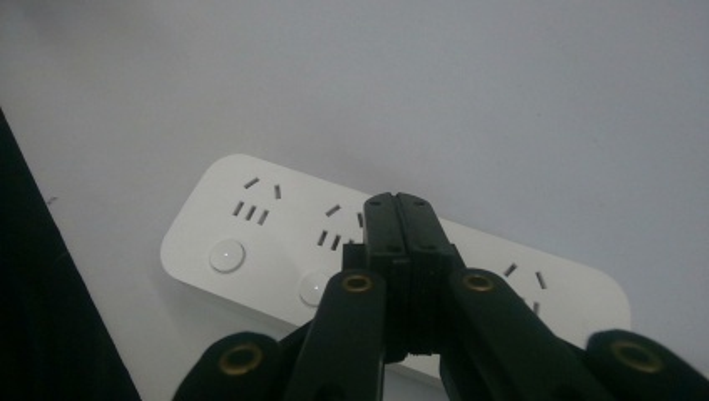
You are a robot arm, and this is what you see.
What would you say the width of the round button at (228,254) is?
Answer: 15 millimetres.
